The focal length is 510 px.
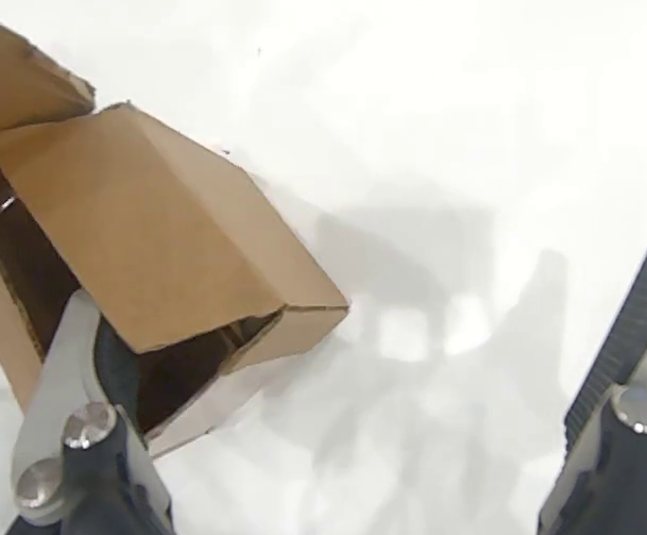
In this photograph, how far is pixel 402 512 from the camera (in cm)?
19.5

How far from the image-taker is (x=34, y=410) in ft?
0.295

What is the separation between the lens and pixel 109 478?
0.256 ft

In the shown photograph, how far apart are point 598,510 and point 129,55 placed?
0.255 meters

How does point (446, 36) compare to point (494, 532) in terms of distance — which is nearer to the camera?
point (494, 532)

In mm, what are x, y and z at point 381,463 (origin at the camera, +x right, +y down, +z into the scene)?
(25, 76, 199)

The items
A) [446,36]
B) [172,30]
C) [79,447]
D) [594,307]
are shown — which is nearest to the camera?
[79,447]

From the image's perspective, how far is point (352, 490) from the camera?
200 millimetres

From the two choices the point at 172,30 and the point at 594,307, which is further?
the point at 172,30

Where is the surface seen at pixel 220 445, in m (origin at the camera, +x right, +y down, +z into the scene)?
(-0.041, 0.074, 0.215)

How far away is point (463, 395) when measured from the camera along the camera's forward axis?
194 millimetres

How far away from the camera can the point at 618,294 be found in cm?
18.4

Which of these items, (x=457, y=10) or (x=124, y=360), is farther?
(x=457, y=10)

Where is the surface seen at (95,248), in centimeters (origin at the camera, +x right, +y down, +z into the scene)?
(-4.9, -0.4, 11.2)

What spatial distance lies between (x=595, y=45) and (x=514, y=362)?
12.8 centimetres

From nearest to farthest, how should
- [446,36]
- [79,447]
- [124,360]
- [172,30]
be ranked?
[79,447], [124,360], [446,36], [172,30]

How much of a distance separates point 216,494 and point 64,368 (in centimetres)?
14.1

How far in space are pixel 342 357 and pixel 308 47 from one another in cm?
13.5

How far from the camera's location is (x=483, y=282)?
0.196 metres

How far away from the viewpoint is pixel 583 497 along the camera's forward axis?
0.234 feet

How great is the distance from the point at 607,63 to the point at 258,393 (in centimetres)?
19.2

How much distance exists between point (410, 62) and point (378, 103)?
2.2 cm

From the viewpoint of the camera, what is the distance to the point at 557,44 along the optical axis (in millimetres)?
197
